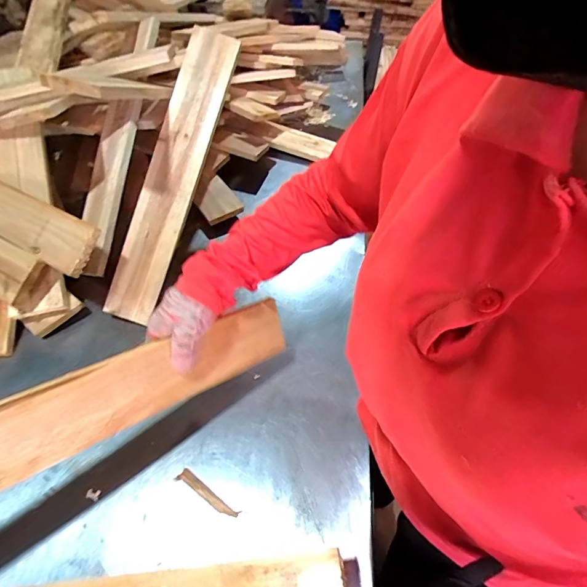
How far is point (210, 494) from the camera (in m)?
0.432
